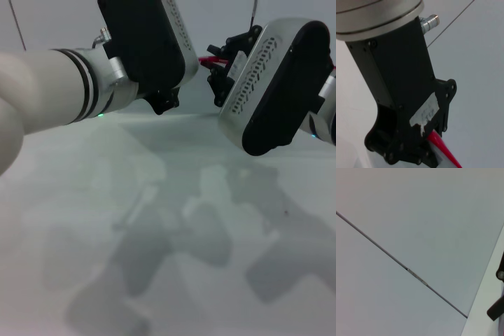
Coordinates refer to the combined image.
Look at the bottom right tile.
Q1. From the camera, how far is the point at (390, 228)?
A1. The point at (390, 228) sits about 15.3 inches away.

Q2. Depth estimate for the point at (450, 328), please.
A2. The camera is 18.0 inches from the point at (450, 328).

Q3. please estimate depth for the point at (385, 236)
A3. The point at (385, 236) sits about 15.0 inches away.

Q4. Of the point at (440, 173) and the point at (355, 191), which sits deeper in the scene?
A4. The point at (440, 173), it's more distant.

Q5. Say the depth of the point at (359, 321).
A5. Somewhere near 13.9 inches.

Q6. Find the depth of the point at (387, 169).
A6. The depth is 15.3 inches.

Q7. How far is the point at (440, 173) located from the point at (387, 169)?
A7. Around 4.3 inches.

